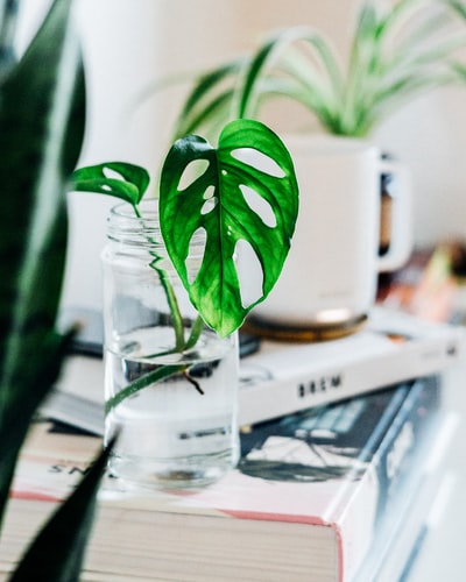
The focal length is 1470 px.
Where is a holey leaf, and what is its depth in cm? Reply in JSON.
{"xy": [227, 214], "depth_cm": 61.7}
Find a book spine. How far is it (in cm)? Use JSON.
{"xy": [339, 377], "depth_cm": 79.4}
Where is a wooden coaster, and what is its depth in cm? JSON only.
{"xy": [302, 332], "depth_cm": 85.5}
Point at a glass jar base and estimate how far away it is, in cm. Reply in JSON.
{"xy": [171, 470], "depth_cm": 67.5}
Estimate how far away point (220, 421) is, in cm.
68.5
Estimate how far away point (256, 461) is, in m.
0.702
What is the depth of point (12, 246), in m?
0.515
